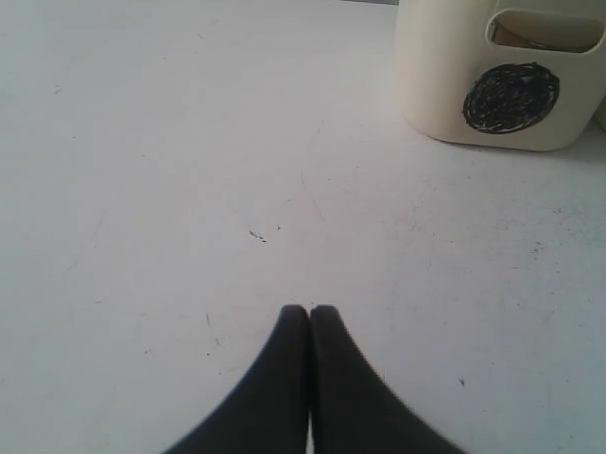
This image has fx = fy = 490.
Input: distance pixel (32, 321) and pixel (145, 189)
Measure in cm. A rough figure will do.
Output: 11
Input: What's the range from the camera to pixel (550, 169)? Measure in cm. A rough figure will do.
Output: 40
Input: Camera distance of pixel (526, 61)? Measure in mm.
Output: 345
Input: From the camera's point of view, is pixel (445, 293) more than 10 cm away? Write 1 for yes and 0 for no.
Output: 1
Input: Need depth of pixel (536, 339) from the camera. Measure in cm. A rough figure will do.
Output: 27
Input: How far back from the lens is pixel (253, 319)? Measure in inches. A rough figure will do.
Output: 10
